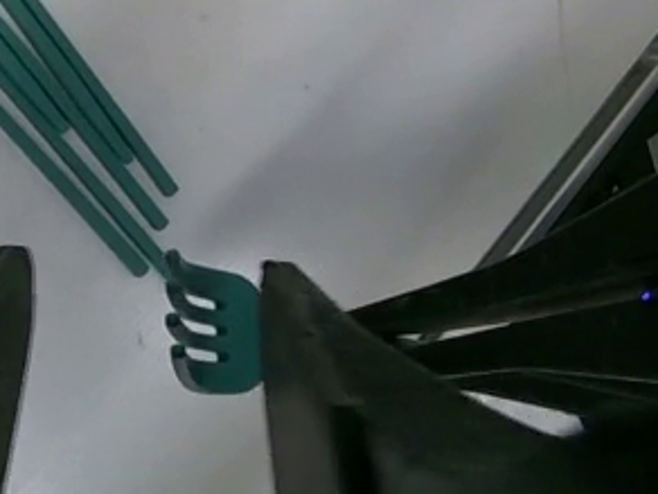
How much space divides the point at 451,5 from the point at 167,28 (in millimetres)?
167

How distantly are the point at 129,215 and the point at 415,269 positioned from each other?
160mm

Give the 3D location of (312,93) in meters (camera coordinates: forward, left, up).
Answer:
(0.436, 0.009, 0.075)

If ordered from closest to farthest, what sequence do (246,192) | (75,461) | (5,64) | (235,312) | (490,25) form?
(235,312), (5,64), (75,461), (246,192), (490,25)

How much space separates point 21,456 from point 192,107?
171mm

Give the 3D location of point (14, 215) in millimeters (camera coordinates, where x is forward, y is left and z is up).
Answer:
(358, 132, 13)

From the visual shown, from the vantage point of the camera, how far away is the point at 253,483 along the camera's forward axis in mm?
422

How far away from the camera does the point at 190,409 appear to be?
1.326ft

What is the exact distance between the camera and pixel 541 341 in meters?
0.186

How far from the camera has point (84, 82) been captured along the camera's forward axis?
37.0cm

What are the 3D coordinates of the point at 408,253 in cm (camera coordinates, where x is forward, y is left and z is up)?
(46.9, -3.9, -0.3)

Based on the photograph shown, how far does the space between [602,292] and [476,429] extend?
11.0 centimetres

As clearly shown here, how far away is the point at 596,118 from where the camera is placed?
21.29 inches

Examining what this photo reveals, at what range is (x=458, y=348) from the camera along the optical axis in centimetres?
19.7

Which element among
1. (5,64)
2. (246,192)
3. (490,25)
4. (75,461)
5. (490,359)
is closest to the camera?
(490,359)

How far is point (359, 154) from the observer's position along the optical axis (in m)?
0.452

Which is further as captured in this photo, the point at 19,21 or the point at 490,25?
the point at 490,25

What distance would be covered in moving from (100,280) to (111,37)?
108mm

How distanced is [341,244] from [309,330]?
0.339 meters

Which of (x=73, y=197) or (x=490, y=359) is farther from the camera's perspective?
(x=73, y=197)

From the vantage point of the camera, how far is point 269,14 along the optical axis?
0.422 m

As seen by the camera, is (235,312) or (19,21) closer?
(235,312)

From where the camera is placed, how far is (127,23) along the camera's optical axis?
0.383 metres
